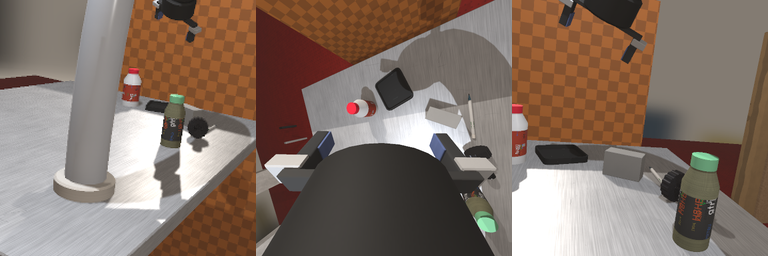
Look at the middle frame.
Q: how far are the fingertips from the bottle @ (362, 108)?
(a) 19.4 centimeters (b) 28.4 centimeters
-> a
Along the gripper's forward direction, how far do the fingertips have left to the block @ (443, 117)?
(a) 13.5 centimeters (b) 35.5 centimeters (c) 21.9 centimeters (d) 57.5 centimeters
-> a
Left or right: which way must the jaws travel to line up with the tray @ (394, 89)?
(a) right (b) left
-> a
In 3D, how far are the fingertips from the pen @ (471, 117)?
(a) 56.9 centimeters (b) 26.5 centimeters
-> b
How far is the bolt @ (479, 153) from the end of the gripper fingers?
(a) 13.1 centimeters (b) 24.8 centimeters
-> b
